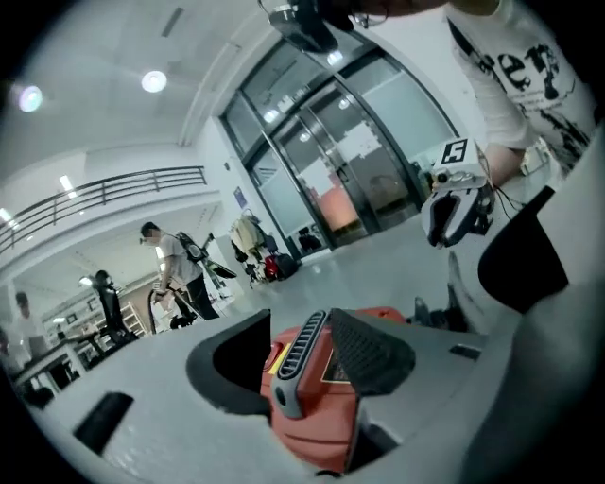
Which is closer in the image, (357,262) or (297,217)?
(357,262)

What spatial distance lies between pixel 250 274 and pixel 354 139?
10.975 feet

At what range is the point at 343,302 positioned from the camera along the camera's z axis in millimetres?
967

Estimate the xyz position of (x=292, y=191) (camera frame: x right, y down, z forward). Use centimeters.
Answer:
(-18.9, -98.7, 273.5)

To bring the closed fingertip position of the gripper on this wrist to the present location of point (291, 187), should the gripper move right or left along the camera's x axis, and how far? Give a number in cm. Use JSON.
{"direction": "left", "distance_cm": 21.5}

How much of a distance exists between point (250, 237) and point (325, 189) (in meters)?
1.648

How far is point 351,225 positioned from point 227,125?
13.628 ft

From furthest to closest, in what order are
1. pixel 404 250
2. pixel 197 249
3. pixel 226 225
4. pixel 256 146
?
pixel 226 225 > pixel 256 146 > pixel 197 249 > pixel 404 250

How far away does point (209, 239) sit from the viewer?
523.1cm

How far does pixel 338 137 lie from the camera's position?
1915 mm

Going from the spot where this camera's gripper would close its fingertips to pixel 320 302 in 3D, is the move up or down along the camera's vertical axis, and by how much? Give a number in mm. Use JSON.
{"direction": "down", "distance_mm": 471}

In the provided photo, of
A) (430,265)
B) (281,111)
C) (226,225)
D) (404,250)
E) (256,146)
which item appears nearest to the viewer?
(430,265)

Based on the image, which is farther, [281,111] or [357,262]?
[281,111]

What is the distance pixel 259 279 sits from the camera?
123.52 inches

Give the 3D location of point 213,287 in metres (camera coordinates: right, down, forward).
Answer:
(-4.870, 2.581, 6.849)

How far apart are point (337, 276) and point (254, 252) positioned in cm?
209.3

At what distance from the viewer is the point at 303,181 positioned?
250.8 cm

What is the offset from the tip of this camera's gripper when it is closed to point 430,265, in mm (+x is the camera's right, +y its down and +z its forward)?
(851, 109, 642)

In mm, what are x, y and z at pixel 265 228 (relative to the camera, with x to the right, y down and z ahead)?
(-697, -239, 2629)

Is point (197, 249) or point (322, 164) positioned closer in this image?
point (197, 249)

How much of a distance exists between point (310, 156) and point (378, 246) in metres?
1.850

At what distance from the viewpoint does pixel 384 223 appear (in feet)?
6.769

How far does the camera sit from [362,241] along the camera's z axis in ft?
7.179

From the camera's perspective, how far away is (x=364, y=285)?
1.042m

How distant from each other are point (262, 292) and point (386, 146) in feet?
10.216

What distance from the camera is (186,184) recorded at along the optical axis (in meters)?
3.032

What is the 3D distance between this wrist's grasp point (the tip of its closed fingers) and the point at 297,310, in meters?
1.249
